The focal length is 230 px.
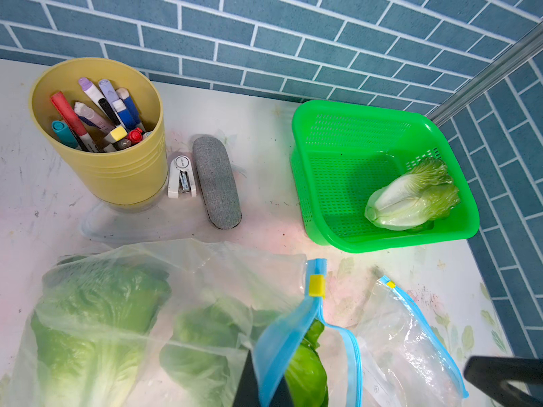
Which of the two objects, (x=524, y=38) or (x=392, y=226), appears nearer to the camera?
(x=392, y=226)

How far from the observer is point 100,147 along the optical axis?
0.276 m

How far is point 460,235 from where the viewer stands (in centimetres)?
43.7

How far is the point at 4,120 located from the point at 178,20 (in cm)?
29.9

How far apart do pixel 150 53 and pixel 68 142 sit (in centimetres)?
26.5

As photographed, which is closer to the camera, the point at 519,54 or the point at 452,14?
the point at 452,14

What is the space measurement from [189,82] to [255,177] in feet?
0.772

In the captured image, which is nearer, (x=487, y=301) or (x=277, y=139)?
(x=277, y=139)

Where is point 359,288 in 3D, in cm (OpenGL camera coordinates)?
(16.5, -15.2, -43.2)

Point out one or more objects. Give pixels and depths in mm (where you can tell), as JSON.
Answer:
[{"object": "chinese cabbages", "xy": [91, 335]}, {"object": "green basket", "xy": [359, 130], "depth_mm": 509}]

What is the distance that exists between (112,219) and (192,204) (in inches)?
4.58

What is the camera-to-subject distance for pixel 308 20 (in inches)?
16.51

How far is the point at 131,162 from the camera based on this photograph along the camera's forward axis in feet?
0.786

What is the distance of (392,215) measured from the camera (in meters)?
0.429

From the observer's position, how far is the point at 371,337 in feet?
1.308

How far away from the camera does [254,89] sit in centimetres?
52.3

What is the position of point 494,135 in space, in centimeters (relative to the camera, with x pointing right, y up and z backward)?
(54.5, 15.5, -59.6)

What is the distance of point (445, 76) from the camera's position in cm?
59.5
